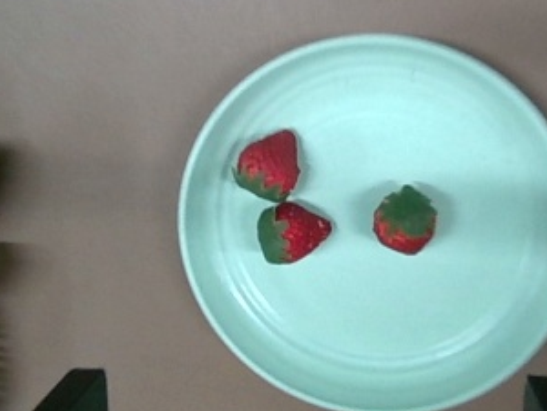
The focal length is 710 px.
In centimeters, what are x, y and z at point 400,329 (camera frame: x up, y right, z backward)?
(-6.6, 6.8, -37.8)

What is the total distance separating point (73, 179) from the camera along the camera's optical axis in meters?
0.403

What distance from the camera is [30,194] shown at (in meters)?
0.412

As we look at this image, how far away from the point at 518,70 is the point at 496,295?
0.115m

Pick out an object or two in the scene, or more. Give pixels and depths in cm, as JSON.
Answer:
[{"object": "plate", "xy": [502, 324], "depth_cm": 35.8}]

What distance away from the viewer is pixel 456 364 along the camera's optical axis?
0.369 metres

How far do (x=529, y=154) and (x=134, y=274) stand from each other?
0.226m

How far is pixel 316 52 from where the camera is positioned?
331 millimetres

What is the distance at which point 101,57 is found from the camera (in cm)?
37.9

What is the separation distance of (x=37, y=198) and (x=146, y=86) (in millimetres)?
93

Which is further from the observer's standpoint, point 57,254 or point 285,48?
point 57,254

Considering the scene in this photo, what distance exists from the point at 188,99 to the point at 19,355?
7.55 inches

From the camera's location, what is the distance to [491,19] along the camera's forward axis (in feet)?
1.072

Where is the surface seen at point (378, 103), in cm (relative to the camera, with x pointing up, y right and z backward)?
(5.1, 5.2, -34.6)

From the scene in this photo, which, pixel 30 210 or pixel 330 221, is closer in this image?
pixel 330 221

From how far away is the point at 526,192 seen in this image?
338 mm

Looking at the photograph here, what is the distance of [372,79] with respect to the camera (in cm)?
34.0

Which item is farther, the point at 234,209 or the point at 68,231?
the point at 68,231
